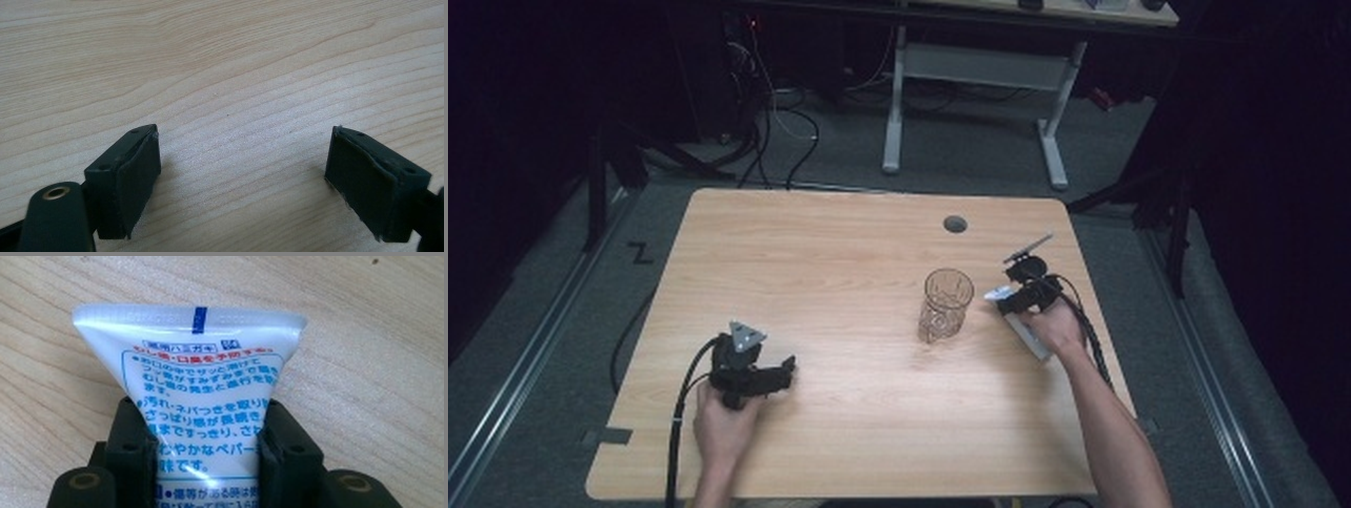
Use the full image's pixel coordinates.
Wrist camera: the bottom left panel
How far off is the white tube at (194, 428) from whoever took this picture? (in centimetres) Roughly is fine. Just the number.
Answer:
8
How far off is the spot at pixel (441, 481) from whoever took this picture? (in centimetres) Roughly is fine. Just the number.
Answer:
13
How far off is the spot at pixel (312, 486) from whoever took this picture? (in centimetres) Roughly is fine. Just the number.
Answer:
8
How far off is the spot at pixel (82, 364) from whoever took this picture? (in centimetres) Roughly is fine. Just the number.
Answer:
12
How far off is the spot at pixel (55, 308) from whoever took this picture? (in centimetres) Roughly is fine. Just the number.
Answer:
12
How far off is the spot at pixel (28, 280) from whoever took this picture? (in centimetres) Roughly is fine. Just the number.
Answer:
12
